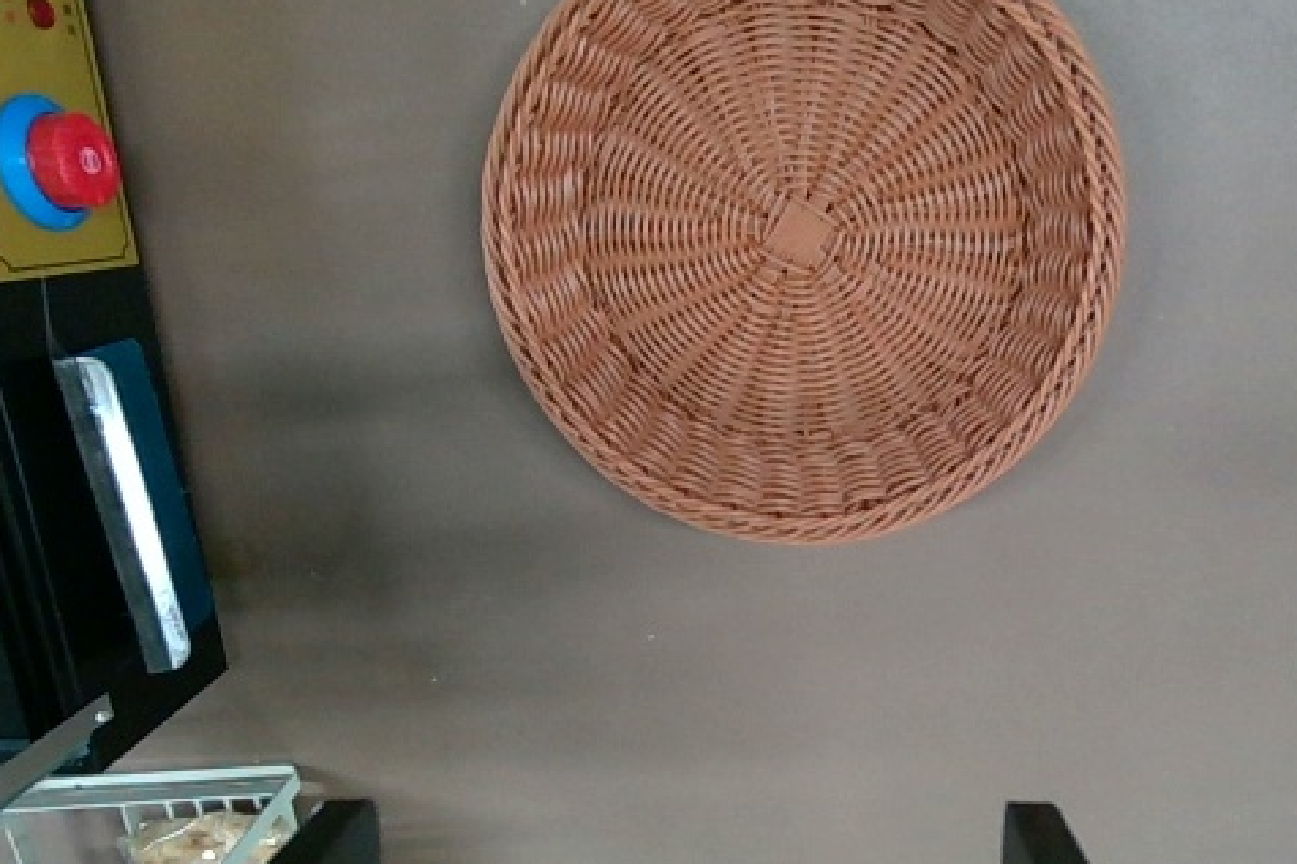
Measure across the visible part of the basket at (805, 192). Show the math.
Actual span ≈ 29.1 cm
Edge pixels: (483, 215), (1121, 215)
Apparent span = 1121 − 483 = 638 px
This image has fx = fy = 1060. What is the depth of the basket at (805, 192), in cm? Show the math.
Depth = focal length × actual span ÷ apparent span = 1060 × 29.1 ÷ 638 = 48.3 cm
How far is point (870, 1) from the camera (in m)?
0.48
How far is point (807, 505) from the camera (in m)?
0.54
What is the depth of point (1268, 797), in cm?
62.8
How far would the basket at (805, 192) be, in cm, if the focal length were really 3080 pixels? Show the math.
Depth = focal length × actual span ÷ apparent span = 3080 × 29.1 ÷ 638 = 140.5 cm
